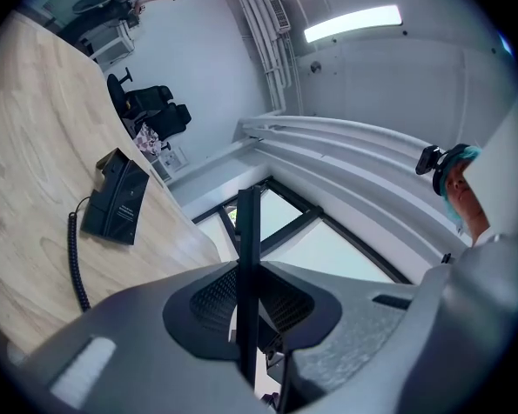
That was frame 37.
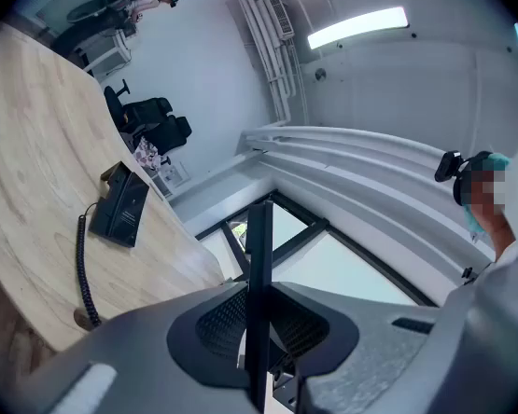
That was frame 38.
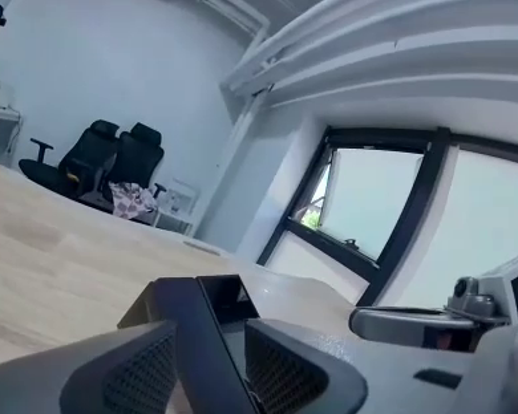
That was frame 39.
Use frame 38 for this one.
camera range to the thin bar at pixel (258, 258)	0.11m
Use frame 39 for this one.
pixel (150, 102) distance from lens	1.91m
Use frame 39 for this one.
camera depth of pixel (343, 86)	1.39m
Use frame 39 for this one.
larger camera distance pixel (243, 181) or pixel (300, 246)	Pixel (243, 181)
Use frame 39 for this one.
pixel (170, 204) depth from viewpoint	1.92m
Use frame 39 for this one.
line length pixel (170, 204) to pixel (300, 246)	1.32m
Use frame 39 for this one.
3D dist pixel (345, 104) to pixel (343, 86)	0.21m
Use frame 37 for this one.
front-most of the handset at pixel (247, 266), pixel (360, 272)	The handset at pixel (247, 266)
